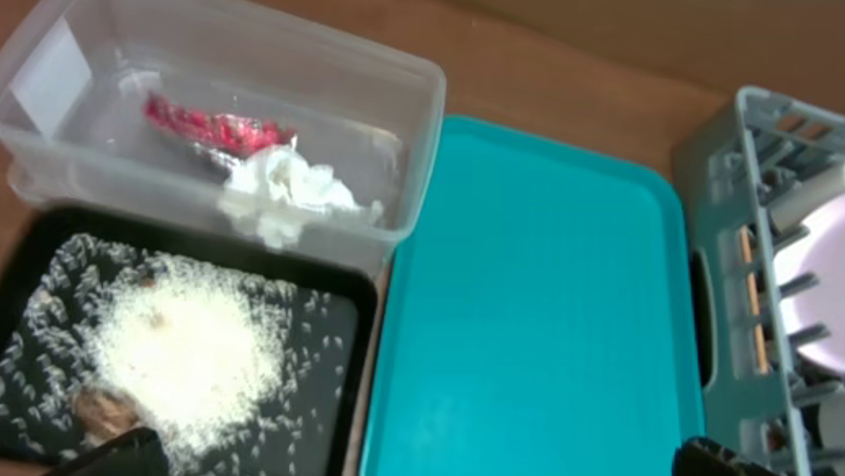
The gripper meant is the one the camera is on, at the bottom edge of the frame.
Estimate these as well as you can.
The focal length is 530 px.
To reach the black tray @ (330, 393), the hand has to go left.
